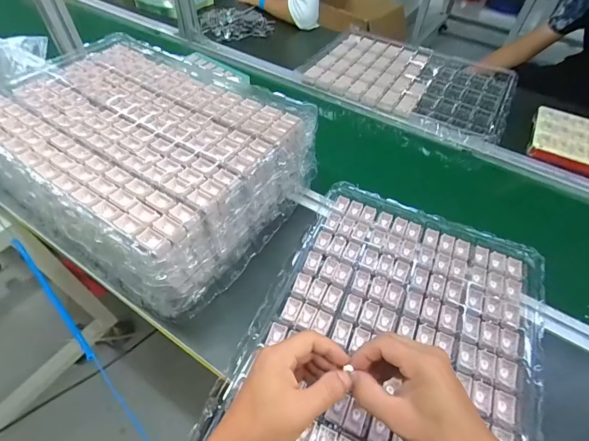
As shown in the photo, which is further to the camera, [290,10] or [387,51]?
[290,10]

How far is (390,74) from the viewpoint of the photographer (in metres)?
0.876

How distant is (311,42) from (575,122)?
0.761 meters

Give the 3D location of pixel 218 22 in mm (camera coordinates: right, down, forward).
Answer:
(-239, -623, 1041)

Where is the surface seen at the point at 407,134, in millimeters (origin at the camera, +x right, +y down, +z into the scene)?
(268, -204, 791)

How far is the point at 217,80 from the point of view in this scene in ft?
2.017

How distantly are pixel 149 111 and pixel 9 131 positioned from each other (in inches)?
8.08

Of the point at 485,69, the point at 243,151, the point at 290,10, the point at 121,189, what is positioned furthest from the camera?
the point at 290,10

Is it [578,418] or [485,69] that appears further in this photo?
[485,69]

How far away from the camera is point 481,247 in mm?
536

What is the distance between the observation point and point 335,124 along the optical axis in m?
0.869

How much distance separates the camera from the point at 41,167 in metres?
0.458

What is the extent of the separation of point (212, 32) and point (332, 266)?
879 millimetres

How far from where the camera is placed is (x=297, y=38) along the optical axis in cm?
110.4

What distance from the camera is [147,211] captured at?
41.2cm

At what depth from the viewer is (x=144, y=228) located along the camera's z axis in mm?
393

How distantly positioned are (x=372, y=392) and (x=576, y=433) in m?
0.514

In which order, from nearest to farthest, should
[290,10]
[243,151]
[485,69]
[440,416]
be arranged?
[440,416], [243,151], [485,69], [290,10]

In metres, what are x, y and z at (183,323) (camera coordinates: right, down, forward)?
(-0.157, 0.146, 0.470)

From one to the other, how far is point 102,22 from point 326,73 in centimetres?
73.7

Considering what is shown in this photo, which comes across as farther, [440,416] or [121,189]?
[121,189]

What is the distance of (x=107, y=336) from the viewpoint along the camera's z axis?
1.138m

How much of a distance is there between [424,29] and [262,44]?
1814 mm
